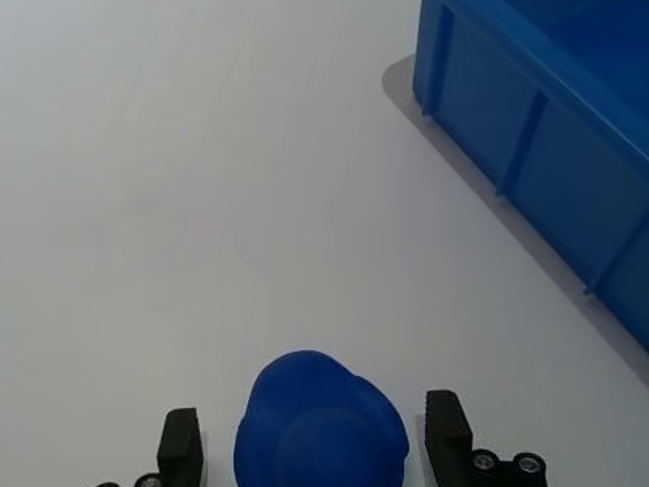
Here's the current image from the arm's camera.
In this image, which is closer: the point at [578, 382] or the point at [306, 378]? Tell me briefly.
Looks like the point at [306, 378].

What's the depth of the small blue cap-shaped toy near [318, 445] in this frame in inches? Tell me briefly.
6.0 inches, roughly.

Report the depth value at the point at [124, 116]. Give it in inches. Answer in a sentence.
It's roughly 10.2 inches from the lens.

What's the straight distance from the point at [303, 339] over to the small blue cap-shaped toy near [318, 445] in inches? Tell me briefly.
Roughly 2.3 inches in a straight line.

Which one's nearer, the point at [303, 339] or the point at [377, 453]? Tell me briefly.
The point at [377, 453], by the look of it.

